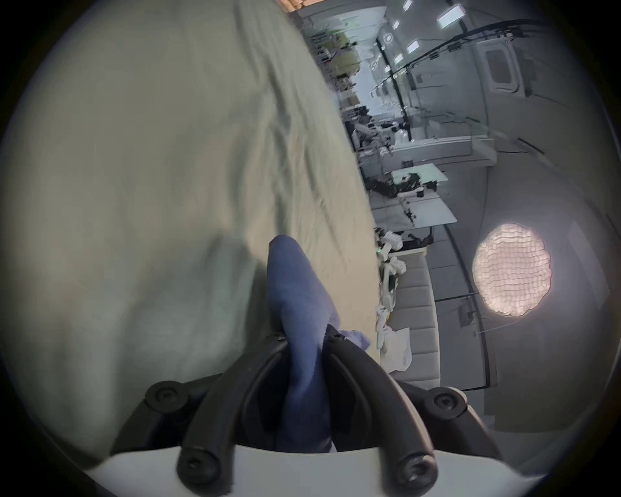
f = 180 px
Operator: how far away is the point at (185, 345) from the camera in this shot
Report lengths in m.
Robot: 0.075 m
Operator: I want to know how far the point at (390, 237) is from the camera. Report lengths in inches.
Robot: 43.7 in
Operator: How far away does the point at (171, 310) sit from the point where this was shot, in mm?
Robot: 73 mm
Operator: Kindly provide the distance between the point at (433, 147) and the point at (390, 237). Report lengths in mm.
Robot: 5806 mm
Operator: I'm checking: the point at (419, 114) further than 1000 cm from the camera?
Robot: No
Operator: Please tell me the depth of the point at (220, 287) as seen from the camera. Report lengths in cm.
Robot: 10.5 cm
